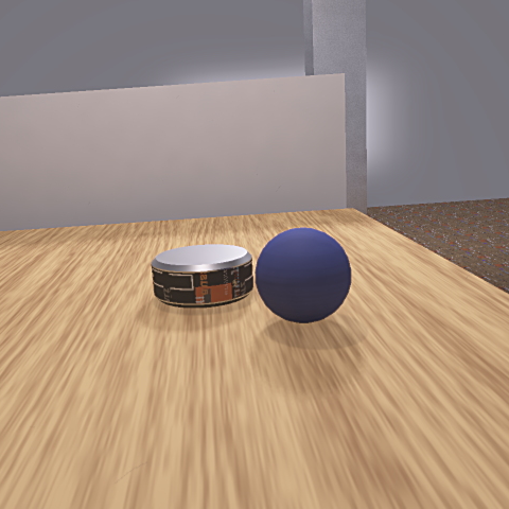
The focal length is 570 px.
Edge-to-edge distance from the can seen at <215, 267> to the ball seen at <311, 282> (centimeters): 3 cm
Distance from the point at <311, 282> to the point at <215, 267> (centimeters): 10 cm
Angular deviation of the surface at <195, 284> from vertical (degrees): 0°
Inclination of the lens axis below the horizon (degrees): 13°
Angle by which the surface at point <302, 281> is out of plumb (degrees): 9°
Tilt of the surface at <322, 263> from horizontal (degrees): 63°
